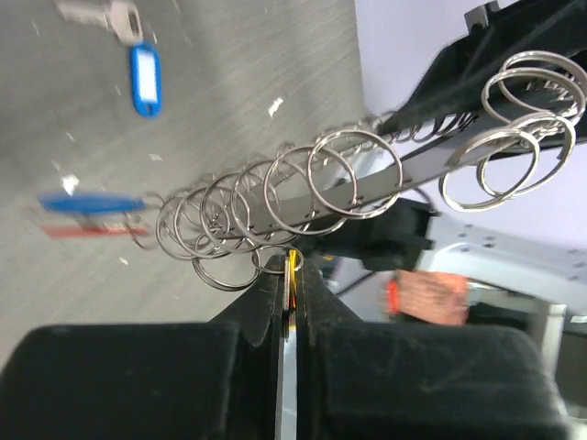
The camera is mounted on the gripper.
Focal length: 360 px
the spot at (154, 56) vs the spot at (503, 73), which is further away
spot at (154, 56)
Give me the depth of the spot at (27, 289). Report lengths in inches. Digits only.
8
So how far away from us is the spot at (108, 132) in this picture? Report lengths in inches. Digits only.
9
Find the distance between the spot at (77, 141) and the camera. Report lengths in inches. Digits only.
8
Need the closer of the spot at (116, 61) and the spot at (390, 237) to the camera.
spot at (116, 61)
